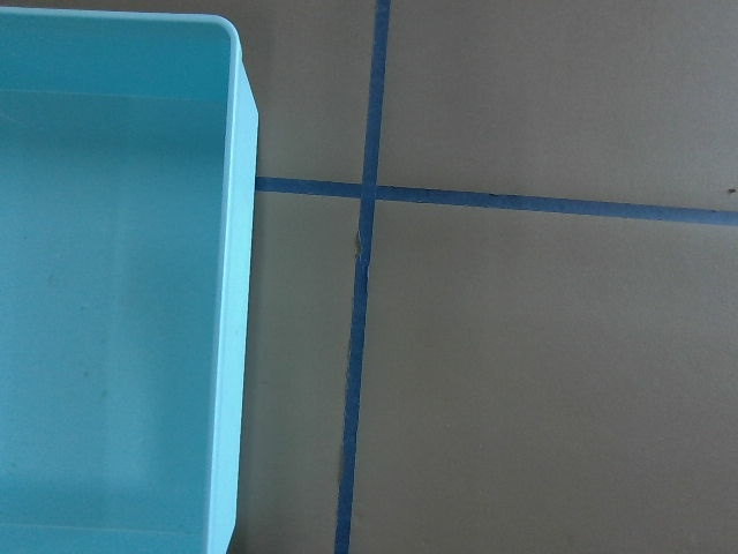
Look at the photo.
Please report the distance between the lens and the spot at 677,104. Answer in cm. 38.8 centimetres
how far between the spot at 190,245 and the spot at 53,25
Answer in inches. 6.0 inches
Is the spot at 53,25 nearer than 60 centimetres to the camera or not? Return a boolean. true
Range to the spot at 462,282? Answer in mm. 382 millimetres
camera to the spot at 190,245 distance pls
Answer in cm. 37.7 centimetres
